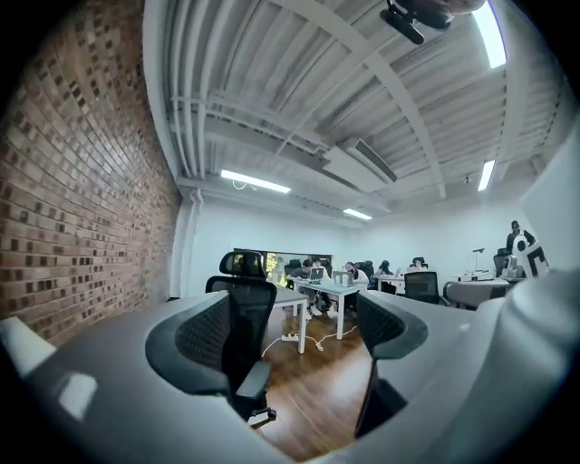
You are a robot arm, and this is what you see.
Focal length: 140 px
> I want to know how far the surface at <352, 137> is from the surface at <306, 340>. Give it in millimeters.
2933 mm
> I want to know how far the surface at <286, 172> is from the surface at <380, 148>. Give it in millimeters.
1845 mm
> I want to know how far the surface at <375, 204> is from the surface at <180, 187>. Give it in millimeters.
4657 mm
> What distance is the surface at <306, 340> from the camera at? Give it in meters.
1.609 m
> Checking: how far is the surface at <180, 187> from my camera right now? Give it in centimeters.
229.5 cm
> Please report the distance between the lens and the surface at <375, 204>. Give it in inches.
131.9 in
